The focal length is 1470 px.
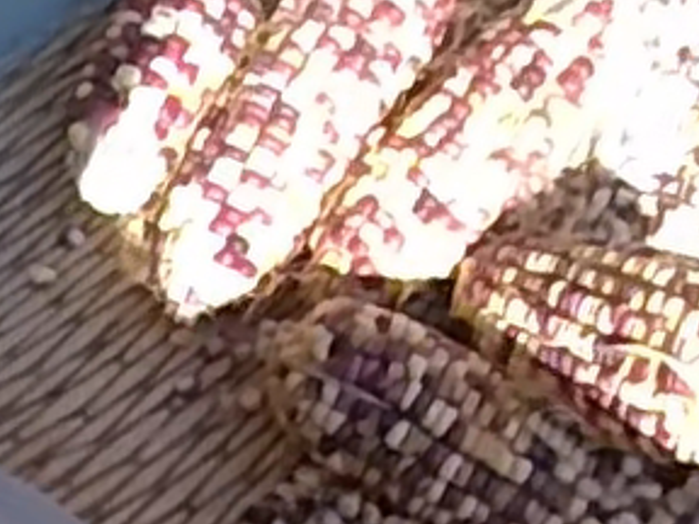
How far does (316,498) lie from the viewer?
0.432 meters

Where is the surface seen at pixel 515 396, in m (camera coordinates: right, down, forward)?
(0.047, 0.038, 0.423)

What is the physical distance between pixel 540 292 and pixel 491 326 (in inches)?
0.81

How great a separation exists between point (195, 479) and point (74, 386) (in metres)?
0.047

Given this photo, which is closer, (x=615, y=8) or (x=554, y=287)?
(x=554, y=287)

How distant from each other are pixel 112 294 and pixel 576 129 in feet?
0.515

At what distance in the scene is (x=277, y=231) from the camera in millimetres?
449

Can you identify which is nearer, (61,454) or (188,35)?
(61,454)

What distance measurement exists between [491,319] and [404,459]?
5.2 cm

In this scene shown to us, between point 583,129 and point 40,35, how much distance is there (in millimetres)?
189

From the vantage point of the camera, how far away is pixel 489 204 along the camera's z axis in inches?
17.93

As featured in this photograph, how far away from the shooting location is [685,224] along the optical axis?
49.7 centimetres

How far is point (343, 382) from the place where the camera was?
1.351ft

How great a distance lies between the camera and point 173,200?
45.1cm

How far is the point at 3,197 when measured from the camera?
0.476 meters

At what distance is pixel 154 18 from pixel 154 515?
0.517ft

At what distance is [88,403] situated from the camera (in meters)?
0.442

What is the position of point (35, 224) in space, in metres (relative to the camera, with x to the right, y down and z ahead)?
(-0.103, -0.012, 0.474)

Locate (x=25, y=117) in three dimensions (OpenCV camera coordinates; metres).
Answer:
(-0.110, -0.049, 0.491)

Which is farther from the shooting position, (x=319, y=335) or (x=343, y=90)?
(x=343, y=90)

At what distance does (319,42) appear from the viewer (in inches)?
18.42
